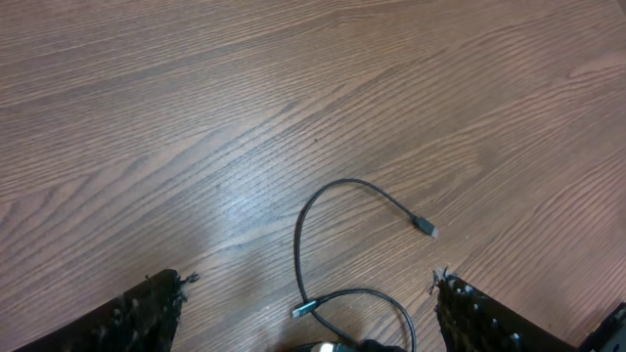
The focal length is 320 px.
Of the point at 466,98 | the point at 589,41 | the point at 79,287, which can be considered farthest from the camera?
the point at 589,41

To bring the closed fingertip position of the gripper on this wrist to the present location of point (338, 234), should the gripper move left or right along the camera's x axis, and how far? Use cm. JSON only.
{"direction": "right", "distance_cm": 3.1}

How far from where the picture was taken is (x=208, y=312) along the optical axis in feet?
1.071

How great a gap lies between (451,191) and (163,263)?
37.4cm

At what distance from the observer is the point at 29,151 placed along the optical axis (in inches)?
11.99

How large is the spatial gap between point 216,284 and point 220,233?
0.173ft

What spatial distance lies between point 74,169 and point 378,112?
0.355m

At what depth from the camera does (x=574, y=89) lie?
569 mm

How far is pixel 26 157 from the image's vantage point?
30.3cm

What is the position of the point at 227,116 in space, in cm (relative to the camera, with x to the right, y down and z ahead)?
(-10.1, -6.9, 36.9)

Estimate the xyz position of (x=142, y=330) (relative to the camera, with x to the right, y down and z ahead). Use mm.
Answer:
(-41, 37, 76)

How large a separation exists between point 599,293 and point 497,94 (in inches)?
13.88

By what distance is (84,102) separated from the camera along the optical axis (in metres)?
0.327

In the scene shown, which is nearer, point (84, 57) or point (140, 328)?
point (140, 328)

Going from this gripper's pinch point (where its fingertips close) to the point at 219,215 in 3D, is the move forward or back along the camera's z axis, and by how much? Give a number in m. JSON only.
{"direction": "forward", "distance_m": 0.251}

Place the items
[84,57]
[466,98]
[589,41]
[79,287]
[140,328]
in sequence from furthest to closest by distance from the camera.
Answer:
1. [589,41]
2. [466,98]
3. [84,57]
4. [79,287]
5. [140,328]

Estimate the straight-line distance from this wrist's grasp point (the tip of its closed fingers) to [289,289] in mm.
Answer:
277

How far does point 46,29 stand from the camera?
32.8cm

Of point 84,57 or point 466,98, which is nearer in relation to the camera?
point 84,57

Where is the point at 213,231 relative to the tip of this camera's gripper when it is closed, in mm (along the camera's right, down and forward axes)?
(-107, 25, 247)

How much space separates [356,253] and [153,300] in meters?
0.327

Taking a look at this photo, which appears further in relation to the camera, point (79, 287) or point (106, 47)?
point (106, 47)

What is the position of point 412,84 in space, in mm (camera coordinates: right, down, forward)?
(142, -133, 459)

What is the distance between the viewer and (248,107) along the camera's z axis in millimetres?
379

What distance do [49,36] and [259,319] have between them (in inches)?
14.56

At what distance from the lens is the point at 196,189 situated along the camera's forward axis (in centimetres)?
34.4

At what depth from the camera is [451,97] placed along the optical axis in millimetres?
477
